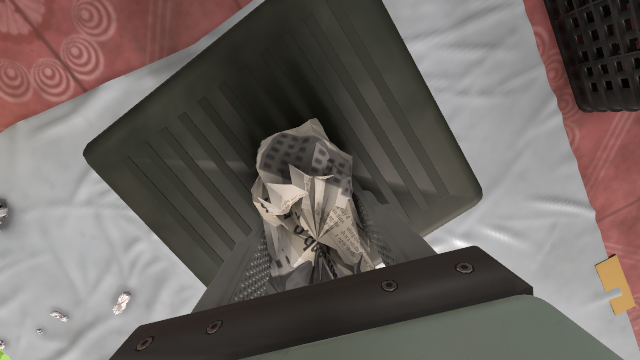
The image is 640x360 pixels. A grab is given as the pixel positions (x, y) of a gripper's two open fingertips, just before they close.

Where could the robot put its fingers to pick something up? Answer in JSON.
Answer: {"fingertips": [[106, 294], [140, 305]]}

